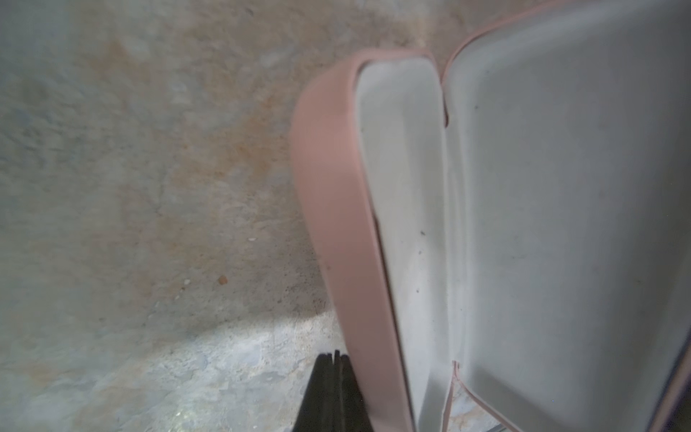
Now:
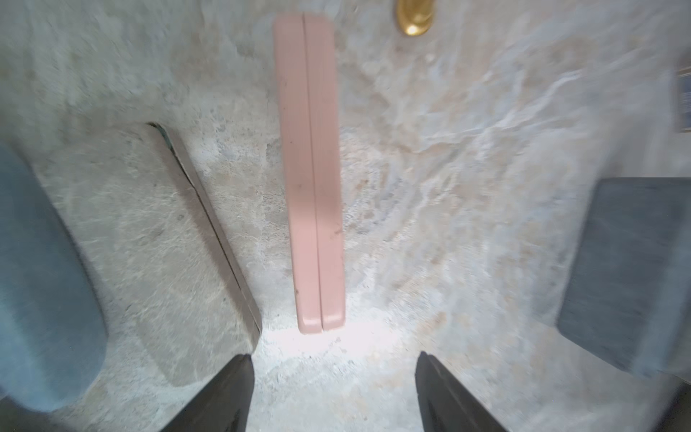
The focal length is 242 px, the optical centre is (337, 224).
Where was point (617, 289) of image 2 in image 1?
out of view
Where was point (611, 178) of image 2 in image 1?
out of view
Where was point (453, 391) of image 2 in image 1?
on the gripper
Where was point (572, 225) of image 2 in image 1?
out of view
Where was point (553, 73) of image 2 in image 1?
out of view
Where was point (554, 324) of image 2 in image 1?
out of view
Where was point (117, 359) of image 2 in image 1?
out of view
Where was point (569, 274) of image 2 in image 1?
out of view
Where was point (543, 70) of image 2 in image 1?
out of view
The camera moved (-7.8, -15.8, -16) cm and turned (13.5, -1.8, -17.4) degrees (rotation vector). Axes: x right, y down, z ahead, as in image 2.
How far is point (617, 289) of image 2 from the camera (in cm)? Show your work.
Same point in image 1: out of view, so can't triangulate
Depth ≈ 21.4 cm
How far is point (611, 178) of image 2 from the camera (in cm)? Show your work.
Same point in image 1: out of view, so can't triangulate
Depth ≈ 22.8 cm
